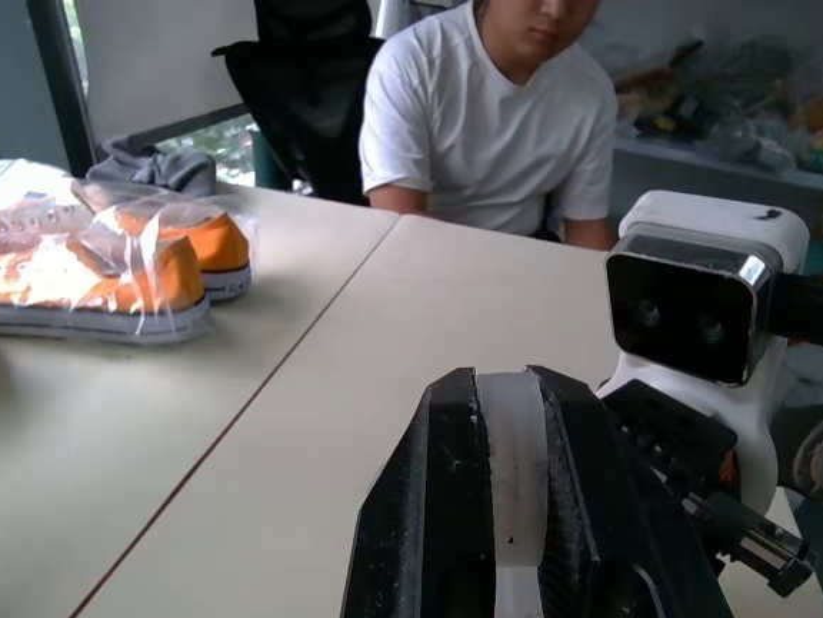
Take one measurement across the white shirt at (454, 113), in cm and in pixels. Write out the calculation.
Real size: about 44.7 cm
Endpoints: (366, 102), (613, 134)
Apparent size = sqrt((613 - 366)^2 + (134 - 102)^2) = 249 px
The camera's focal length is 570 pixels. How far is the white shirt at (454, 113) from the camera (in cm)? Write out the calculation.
Depth = focal length * real size / apparent size = 570 * 44.7 / 249 = 102.3 cm
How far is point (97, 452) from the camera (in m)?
0.34
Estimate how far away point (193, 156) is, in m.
0.66
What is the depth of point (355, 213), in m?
0.72
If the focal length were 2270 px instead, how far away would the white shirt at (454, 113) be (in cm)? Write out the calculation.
Depth = focal length * real size / apparent size = 2270 * 44.7 / 249 = 407.5 cm
